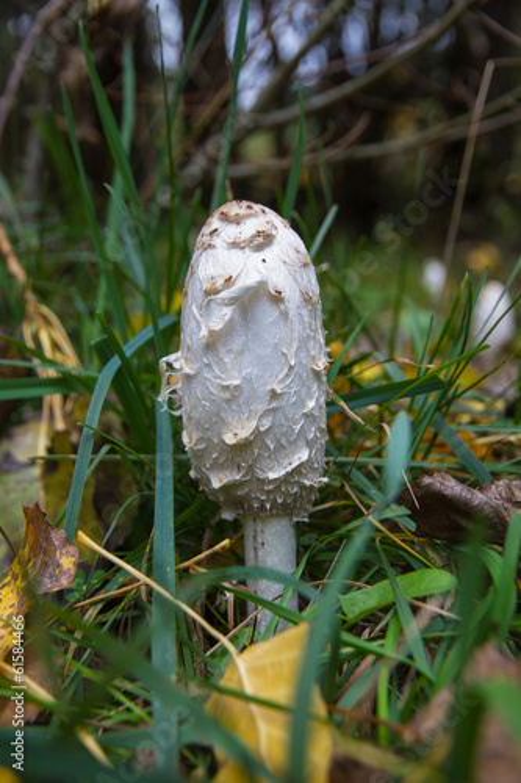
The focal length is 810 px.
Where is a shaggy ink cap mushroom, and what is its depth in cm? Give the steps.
Location: (252, 373)
Edge pixels: (243, 201), (277, 586)
Apparent span = sqrt((277 - 243)^2 + (586 - 201)^2) = 386 px
Physical span: about 11.9 cm
Depth = focal length * physical span / apparent span = 810 * 11.9 / 386 = 25.0 cm
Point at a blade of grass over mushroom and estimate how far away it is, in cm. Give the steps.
Location: (168, 583)
Edge pixels: (158, 404), (165, 771)
Apparent span = sqrt((165 - 158)^2 + (771 - 404)^2) = 367 px
Physical span: about 10.4 cm
Depth = focal length * physical span / apparent span = 810 * 10.4 / 367 = 23.0 cm
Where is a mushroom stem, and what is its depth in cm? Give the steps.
Location: (269, 555)
Edge pixels: (263, 631), (268, 517)
Apparent span = sqrt((268 - 263)^2 + (631 - 517)^2) = 114 px
Physical span: about 3.9 cm
Depth = focal length * physical span / apparent span = 810 * 3.9 / 114 = 27.7 cm
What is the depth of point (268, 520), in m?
0.27
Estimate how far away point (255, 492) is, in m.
0.26
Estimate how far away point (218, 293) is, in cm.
24.2
